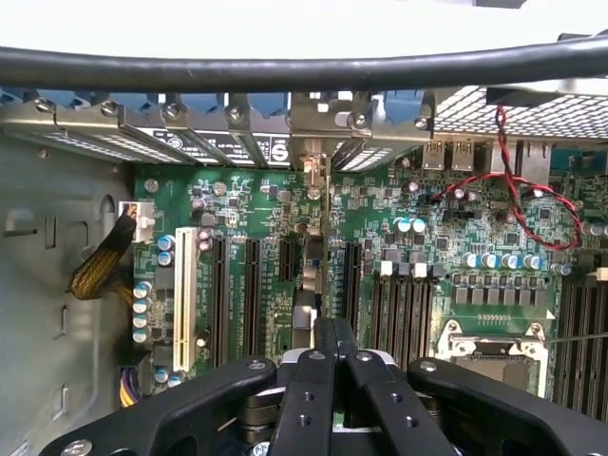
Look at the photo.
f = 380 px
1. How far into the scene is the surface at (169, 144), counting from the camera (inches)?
About 6.2in.
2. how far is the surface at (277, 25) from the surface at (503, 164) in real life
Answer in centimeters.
Roughly 17.6cm in a straight line.
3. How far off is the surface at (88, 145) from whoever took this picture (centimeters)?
Roughly 15.1cm.
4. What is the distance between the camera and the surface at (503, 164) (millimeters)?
Maybe 208mm.
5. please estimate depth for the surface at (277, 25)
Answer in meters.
0.078m or so.
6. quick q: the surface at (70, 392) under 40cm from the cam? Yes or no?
Yes
